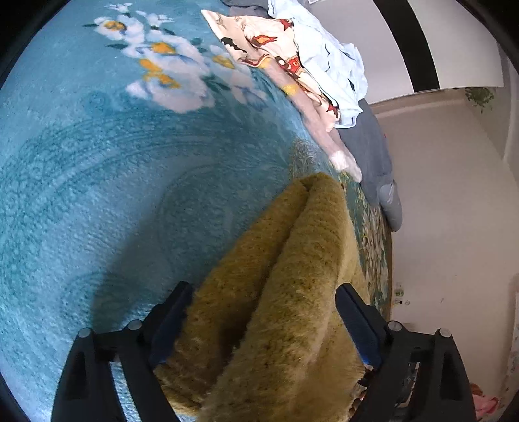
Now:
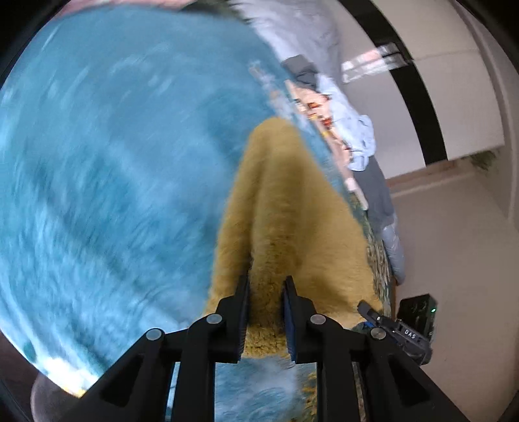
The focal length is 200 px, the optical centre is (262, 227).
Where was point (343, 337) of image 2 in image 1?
on the gripper
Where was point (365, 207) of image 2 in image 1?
[358, 178]
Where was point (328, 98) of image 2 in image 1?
[287, 24]
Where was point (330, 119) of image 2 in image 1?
[295, 60]
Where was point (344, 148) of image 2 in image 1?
[327, 108]
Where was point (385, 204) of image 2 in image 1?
[382, 162]
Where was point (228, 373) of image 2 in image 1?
out of view
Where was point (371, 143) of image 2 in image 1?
[362, 82]
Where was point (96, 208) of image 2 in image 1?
out of view
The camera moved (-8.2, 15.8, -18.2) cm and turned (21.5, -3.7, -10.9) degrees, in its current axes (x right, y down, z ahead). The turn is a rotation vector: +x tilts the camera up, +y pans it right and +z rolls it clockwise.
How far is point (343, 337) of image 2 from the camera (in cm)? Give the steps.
In image 1: it moves with the camera, so can't triangulate
Depth ≈ 6.7 cm
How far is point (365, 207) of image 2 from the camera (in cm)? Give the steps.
In image 1: (358, 178)
Lens distortion: too large to triangulate
Depth ≈ 59.4 cm
